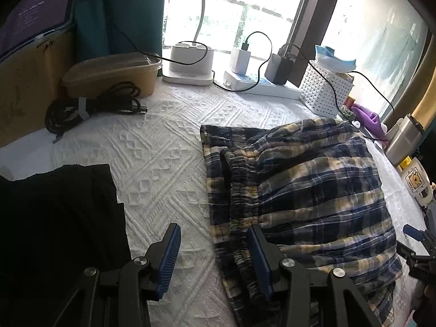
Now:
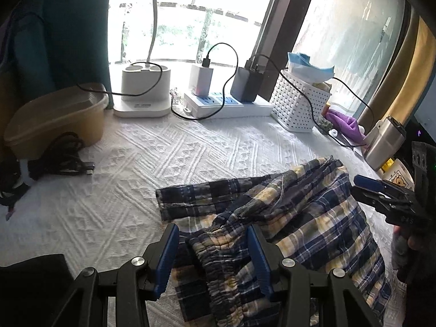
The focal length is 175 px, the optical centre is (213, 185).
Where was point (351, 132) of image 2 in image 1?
[373, 126]
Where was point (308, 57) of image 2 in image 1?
[333, 50]
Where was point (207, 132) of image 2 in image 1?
[243, 101]
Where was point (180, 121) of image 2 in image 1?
[220, 91]
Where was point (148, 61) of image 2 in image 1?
[194, 41]
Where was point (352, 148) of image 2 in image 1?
[373, 141]
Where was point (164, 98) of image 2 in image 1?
[207, 72]
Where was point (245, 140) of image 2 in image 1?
[275, 111]
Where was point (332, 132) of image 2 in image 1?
[355, 123]
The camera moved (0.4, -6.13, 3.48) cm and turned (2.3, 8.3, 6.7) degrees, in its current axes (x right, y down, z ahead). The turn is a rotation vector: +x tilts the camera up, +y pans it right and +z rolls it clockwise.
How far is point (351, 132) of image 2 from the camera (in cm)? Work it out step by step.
Same point in image 1: (373, 126)
Lens distortion: too large to triangulate
Estimated depth ~ 37.8 cm
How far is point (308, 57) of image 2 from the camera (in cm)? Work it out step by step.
Same point in image 1: (333, 50)
Lens distortion: too large to triangulate
Estimated depth ~ 23.9 cm
